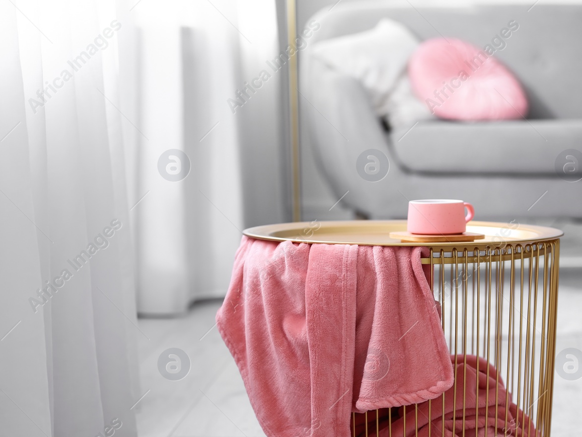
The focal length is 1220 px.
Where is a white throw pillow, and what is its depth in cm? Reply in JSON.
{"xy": [371, 57], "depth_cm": 363.9}
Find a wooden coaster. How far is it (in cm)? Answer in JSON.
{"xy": [436, 237], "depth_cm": 175.6}
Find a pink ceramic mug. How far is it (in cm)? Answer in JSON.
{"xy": [439, 216], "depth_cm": 176.5}
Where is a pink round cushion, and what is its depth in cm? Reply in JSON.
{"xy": [464, 82], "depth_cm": 357.7}
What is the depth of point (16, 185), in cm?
169.4
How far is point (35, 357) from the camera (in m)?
1.713
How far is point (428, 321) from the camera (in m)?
1.686
